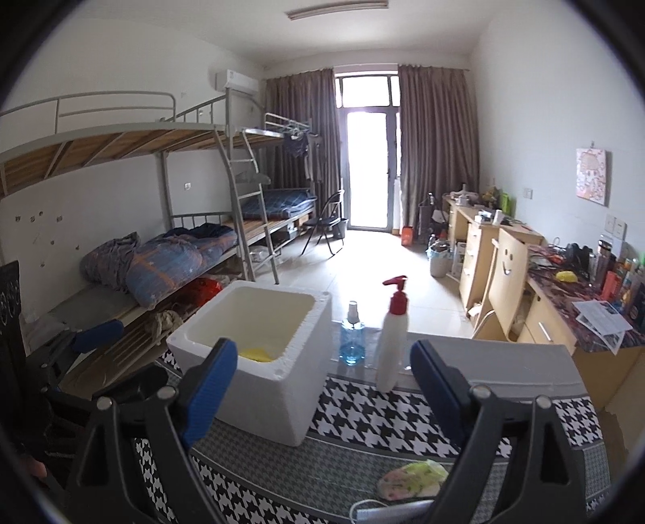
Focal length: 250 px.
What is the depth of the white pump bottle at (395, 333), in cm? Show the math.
Real size ≈ 3.7 cm
Edge pixels: (380, 332), (406, 335)
Size in pixels = √((406 − 380)² + (335 − 332)²) = 26 px
Depth = focal length × real size / size in pixels = 250 × 3.7 / 26 = 35.6 cm
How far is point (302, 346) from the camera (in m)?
0.26
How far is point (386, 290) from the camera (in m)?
2.19
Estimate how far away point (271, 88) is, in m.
3.21
